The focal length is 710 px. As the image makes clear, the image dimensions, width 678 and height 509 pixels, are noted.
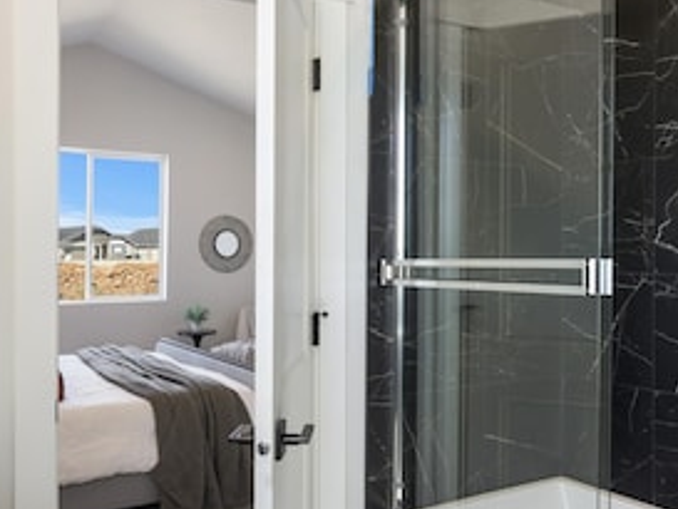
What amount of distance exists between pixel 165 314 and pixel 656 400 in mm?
4583

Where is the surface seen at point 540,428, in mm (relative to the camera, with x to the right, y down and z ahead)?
(581, 506, 2057)

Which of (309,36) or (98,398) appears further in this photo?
(98,398)

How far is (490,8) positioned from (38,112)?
1.27 metres

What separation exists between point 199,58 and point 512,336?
160 inches

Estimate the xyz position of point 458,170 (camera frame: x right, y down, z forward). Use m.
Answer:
(0.35, -0.25, 2.13)

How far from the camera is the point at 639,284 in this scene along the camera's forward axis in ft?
7.80

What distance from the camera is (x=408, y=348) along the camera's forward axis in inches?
85.7

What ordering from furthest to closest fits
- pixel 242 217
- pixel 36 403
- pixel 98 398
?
pixel 242 217, pixel 98 398, pixel 36 403

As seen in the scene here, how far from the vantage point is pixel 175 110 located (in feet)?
20.5

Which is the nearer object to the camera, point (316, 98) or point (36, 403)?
point (36, 403)

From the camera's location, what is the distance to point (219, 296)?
21.0 feet

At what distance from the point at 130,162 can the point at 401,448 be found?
4600mm

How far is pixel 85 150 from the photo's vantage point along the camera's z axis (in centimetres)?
582

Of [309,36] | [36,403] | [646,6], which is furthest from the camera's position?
[646,6]

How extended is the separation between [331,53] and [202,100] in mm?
4533

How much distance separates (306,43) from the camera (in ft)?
6.45

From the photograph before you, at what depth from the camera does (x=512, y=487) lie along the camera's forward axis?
2.03 m

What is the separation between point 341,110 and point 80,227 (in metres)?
4.37

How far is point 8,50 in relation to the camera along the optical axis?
158cm

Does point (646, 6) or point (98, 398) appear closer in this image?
point (646, 6)

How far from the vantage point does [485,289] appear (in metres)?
2.05

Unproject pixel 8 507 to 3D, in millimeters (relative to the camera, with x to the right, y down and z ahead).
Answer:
(-755, 579, 1580)
